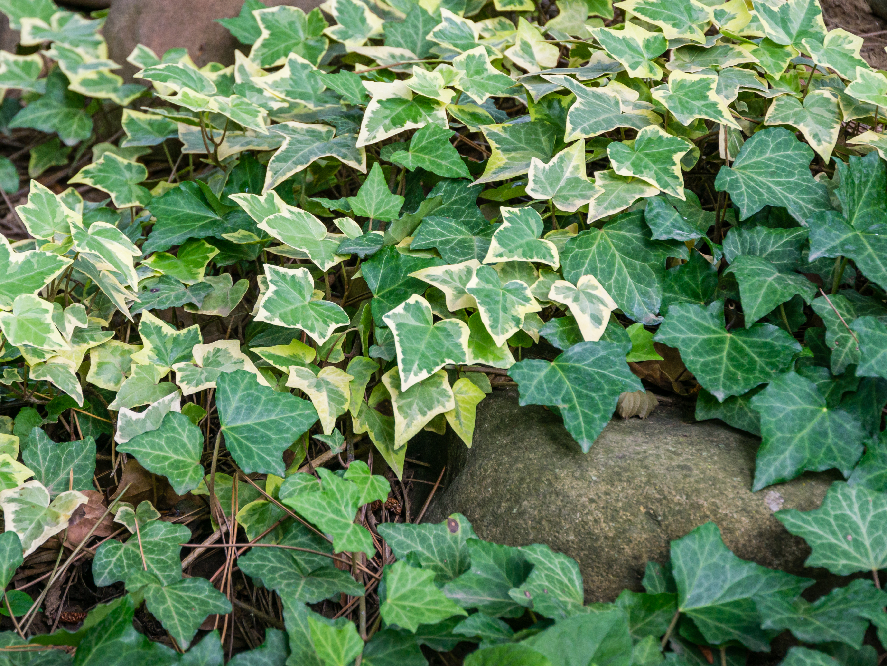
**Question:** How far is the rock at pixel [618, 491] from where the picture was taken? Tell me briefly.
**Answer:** 70.3 cm or so.

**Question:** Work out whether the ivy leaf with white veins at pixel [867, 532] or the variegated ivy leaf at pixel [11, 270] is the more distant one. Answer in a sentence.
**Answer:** The variegated ivy leaf is the farther one.

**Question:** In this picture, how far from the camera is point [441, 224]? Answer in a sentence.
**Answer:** It's roughly 79.6 cm from the lens.

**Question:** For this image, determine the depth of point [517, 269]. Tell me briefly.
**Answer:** 77.1 cm or so.

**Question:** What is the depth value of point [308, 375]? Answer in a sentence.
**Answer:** I'd say 74.7 cm.

